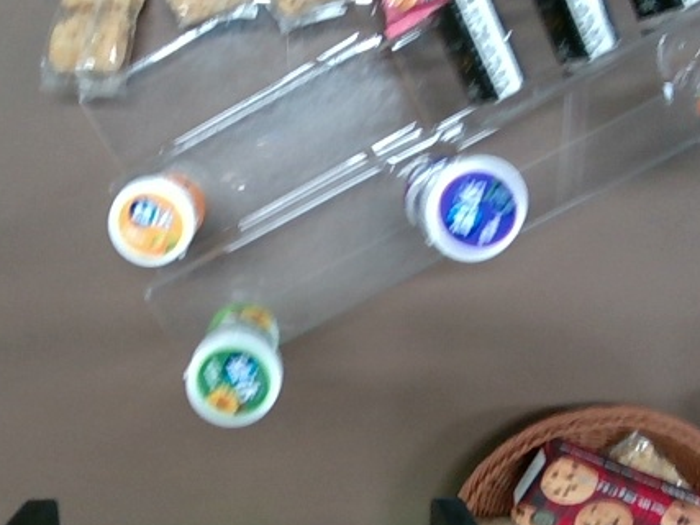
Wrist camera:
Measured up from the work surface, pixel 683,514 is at 9.7 cm.
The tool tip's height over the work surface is 44.2 cm.
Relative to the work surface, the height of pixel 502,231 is 23.4 cm.
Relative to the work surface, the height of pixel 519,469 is 4.3 cm.
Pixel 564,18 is 13.2 cm above the work surface.
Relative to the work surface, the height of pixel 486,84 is 14.0 cm.
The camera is 58.1 cm above the work surface.
